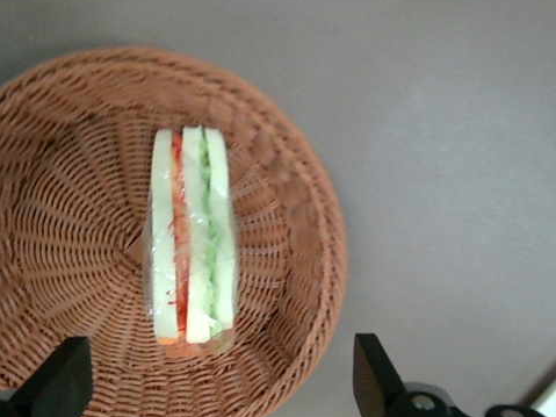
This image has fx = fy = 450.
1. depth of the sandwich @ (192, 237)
268 millimetres
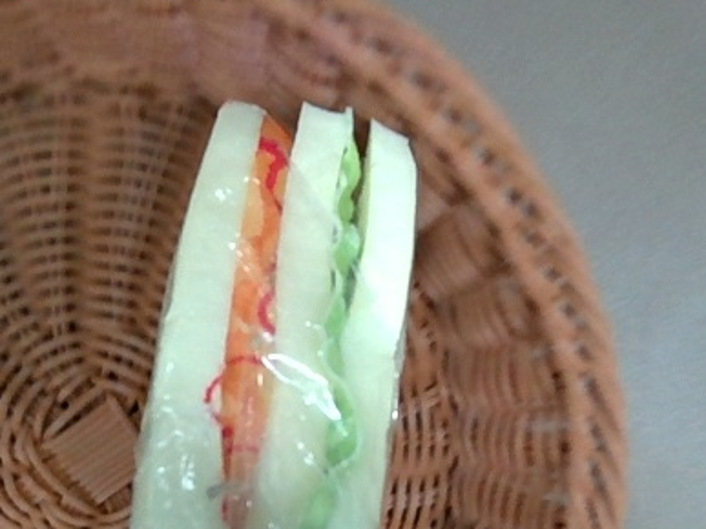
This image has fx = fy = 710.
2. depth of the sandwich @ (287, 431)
125 millimetres
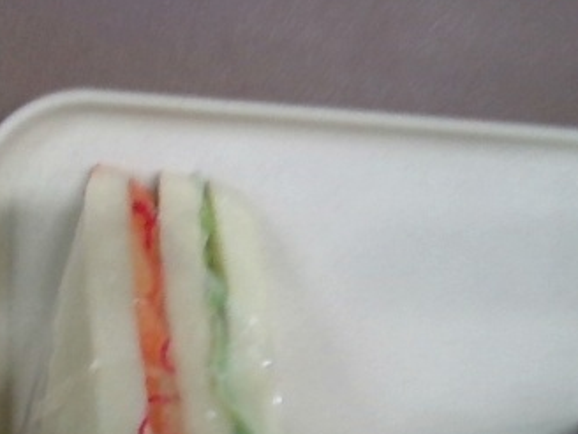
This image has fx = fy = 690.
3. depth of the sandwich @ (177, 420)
156 millimetres
